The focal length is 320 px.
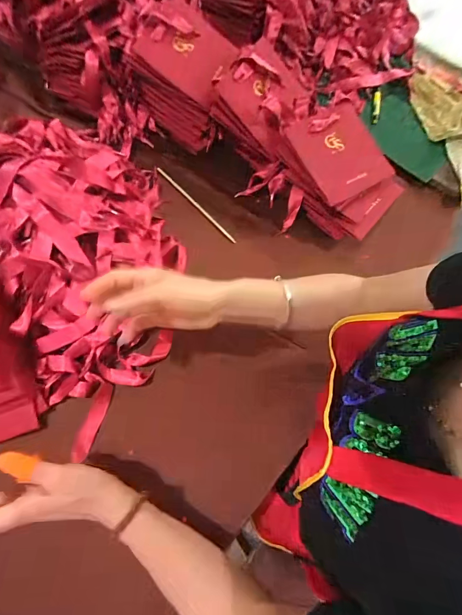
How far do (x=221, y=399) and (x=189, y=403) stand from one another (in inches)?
1.96

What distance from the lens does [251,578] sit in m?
0.31

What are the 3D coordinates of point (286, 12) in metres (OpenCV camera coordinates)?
(0.099, -0.534, 0.602)

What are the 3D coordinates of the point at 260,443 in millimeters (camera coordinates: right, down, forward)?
(43, 199, 462)

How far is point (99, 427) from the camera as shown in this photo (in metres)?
0.42

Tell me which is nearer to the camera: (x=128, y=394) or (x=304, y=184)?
(x=128, y=394)

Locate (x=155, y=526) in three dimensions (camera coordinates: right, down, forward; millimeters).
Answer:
(-80, 230, 325)

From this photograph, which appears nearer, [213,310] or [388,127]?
[213,310]

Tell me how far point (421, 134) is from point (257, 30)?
1.197 ft

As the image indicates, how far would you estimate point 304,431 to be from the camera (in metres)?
0.47

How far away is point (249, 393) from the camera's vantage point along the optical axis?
492 mm

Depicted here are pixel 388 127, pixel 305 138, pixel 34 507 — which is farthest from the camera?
pixel 388 127

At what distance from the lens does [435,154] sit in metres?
0.65

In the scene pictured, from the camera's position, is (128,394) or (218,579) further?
(128,394)

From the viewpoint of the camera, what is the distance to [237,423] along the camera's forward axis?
1.555 feet

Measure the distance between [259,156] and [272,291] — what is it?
0.31 meters

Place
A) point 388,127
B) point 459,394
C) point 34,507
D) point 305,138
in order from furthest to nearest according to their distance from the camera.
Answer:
point 388,127, point 305,138, point 34,507, point 459,394

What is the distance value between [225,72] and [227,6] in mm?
228

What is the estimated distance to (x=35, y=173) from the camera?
1.224ft

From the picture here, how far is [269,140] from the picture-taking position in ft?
1.68

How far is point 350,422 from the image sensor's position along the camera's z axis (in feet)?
0.90

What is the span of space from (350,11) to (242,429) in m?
0.80

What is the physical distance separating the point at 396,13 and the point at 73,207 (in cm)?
75.5
